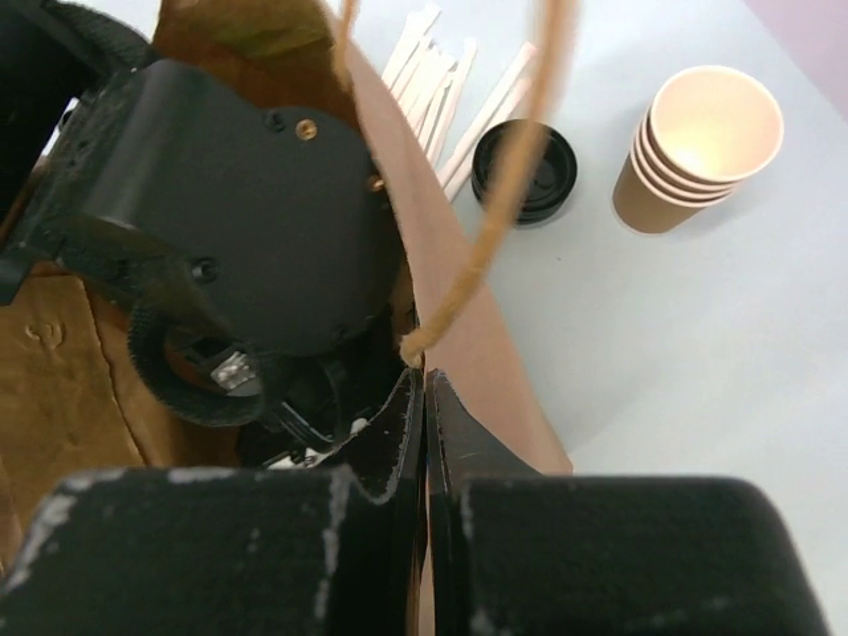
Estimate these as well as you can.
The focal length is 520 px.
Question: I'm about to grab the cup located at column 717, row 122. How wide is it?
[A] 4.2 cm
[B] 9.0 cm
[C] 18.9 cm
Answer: B

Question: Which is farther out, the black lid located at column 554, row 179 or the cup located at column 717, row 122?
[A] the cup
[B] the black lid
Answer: B

